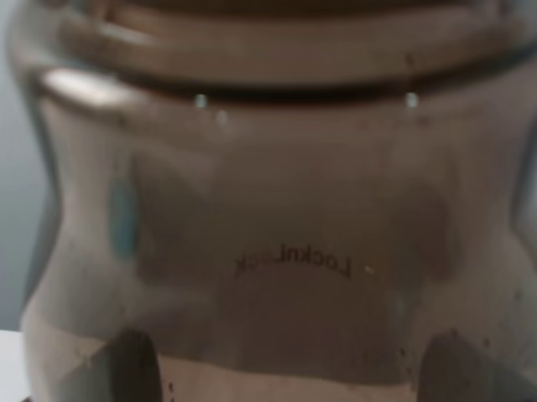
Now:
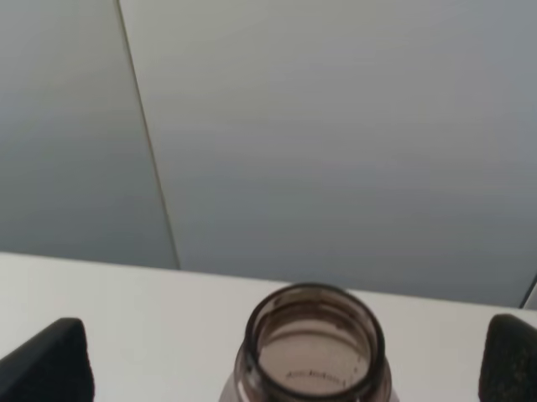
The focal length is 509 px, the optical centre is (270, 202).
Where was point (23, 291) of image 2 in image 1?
out of view
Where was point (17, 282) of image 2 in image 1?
out of view
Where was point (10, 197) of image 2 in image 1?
out of view
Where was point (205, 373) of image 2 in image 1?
out of view
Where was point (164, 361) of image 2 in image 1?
out of view
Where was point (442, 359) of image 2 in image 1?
out of view
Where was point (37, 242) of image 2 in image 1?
out of view
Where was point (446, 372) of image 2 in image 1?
out of view
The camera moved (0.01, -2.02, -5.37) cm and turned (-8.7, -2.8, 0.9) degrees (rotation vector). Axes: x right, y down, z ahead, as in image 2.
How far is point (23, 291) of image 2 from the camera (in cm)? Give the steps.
Same point in image 1: out of view, so can't triangulate
Estimated depth ≈ 41.4 cm
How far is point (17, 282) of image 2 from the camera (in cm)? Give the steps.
Same point in image 1: out of view, so can't triangulate
Estimated depth ≈ 42.0 cm
